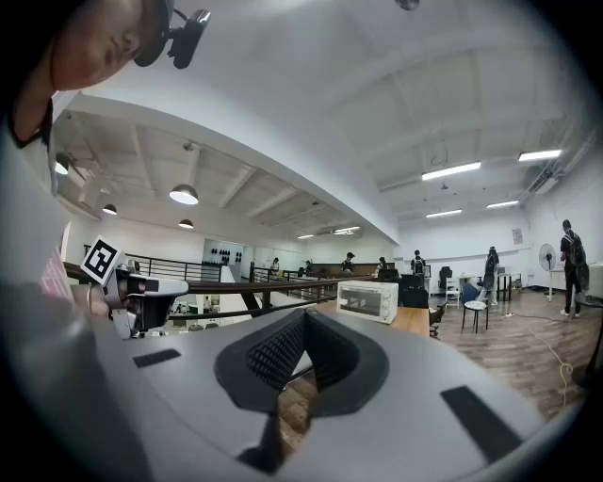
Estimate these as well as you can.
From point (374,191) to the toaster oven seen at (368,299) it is 320 cm.
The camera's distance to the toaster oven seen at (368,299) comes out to 86 cm.
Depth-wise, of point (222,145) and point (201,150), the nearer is point (222,145).
